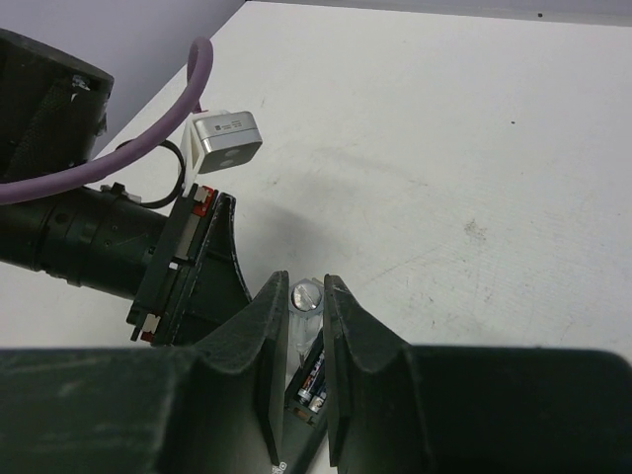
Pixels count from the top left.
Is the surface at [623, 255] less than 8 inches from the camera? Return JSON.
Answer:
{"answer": false}
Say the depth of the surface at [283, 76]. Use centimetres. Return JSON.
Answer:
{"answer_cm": 49}
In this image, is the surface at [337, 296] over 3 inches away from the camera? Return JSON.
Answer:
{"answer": true}
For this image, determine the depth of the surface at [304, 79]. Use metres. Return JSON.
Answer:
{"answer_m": 0.47}
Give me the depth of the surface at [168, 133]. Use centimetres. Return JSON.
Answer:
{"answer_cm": 16}
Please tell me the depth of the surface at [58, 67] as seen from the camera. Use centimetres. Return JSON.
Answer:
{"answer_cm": 18}
